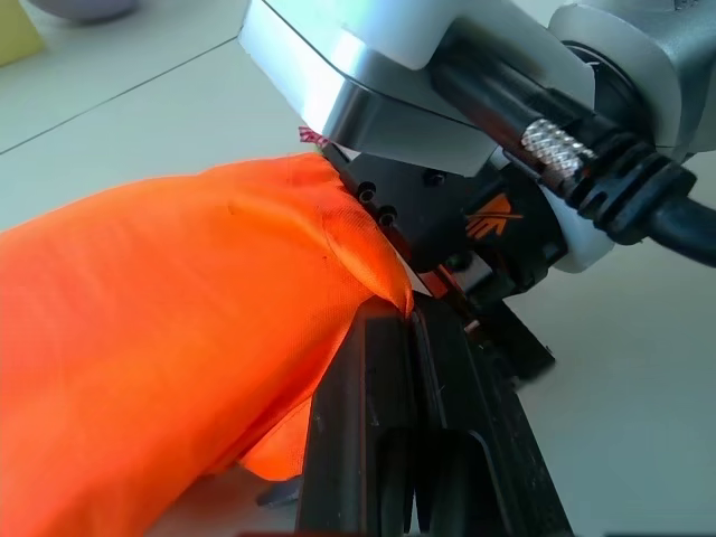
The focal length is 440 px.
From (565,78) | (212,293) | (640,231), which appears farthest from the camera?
(212,293)

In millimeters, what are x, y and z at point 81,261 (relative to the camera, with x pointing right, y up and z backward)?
(-79, 3, -125)

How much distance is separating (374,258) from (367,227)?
1.1 cm

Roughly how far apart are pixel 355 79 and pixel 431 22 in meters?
0.01

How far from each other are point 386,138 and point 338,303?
0.04 meters

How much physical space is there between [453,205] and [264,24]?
0.06m

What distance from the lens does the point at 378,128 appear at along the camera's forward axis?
0.07m

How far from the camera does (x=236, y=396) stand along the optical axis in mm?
100

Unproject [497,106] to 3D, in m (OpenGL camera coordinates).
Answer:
(0.021, 0.025, -0.067)

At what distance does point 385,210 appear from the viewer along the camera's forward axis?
115mm

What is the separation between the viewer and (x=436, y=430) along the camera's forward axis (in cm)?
6.0

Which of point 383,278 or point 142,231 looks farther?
point 142,231

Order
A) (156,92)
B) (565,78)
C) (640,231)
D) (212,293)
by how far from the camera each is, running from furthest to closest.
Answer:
(156,92)
(212,293)
(565,78)
(640,231)

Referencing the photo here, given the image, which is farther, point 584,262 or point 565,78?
point 584,262

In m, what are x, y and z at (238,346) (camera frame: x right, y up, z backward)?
(-0.028, -0.018, -0.104)

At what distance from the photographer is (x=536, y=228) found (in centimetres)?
11.5

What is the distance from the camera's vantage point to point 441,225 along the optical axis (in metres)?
0.11

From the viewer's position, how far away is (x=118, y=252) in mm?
122

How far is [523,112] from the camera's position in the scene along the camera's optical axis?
0.214 ft

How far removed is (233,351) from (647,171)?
0.290ft

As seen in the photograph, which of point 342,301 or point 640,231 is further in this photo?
point 342,301

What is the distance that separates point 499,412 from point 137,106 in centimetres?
31.5

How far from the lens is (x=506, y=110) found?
6.6 cm
